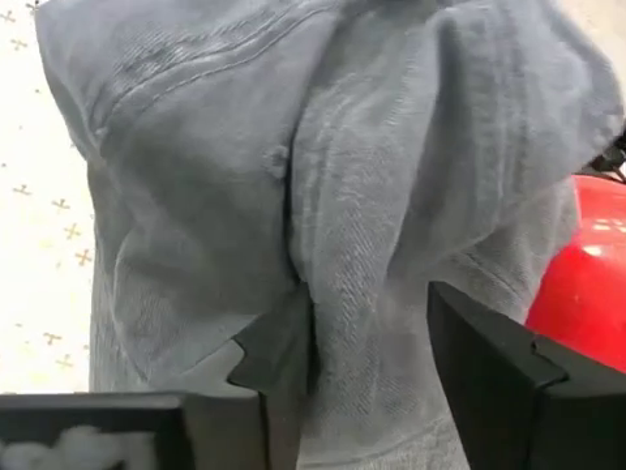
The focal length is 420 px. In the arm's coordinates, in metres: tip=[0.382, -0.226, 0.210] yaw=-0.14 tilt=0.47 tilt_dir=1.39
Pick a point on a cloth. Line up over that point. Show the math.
Cloth: pixel (355, 261)
Spot straight below the gripper: (380, 304)
Error right in the picture ≈ -0.007 m
Error up in the picture ≈ 0.010 m
Picture right, in the arm's axes = (cos(yaw), sin(yaw)) = (cos(-0.14), sin(-0.14)) = (0.990, -0.140)
Picture up, in the arm's axes = (-sin(yaw), cos(yaw)) = (0.140, 0.990)
Move = error right × picture right + error up × picture up = -0.007 × (0.990, -0.140) + 0.010 × (0.140, 0.990) = (-0.006, 0.011) m
Goal = tip + move = (0.382, -0.226) + (-0.006, 0.011) = (0.376, -0.215) m
Distance to move = √((-0.006)² + 0.011²) = 0.013 m
Lined up to begin with (within 0.02 m)? 0.013 < 0.02, so yes
